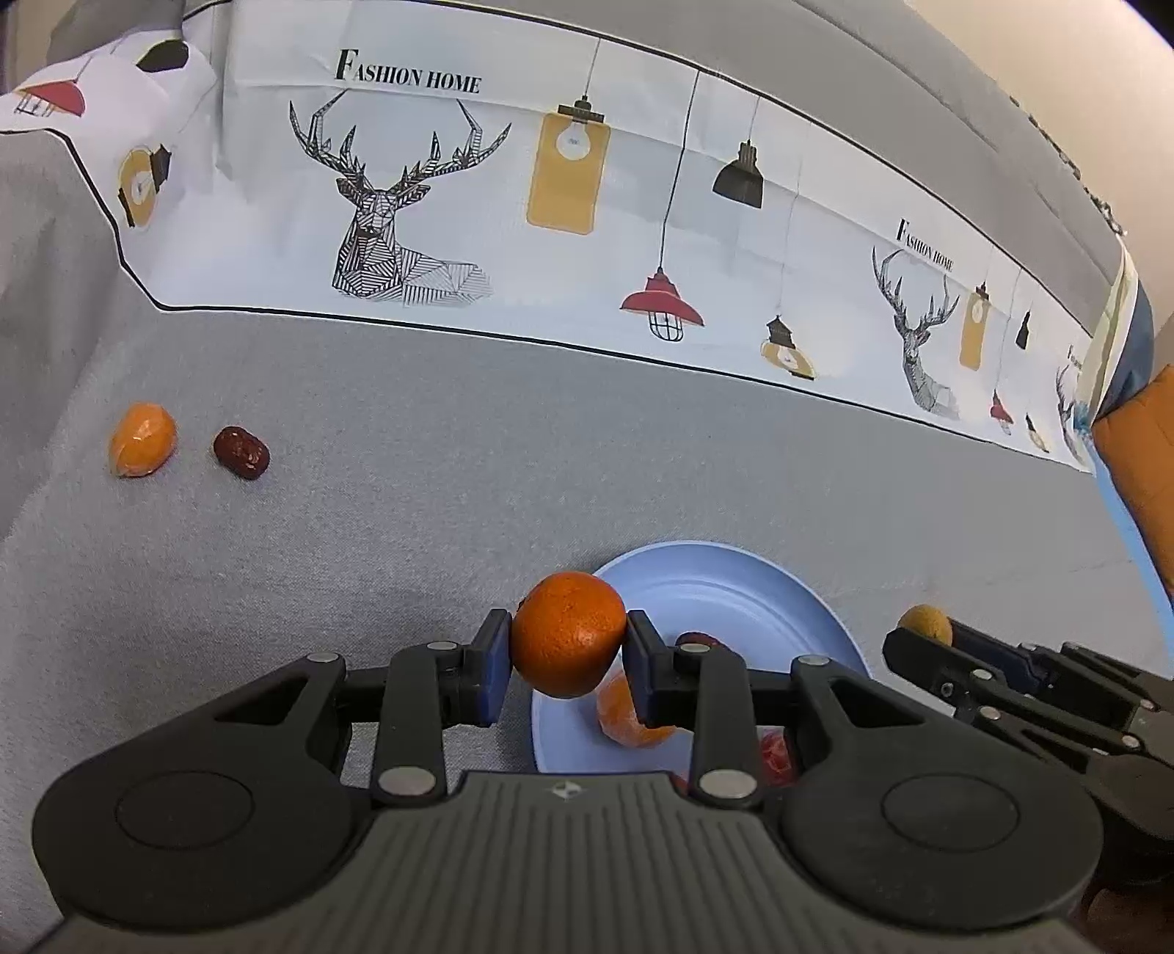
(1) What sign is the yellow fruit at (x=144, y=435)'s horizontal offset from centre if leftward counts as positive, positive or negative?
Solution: positive
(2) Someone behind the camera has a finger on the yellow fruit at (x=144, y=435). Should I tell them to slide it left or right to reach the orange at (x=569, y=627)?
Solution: right
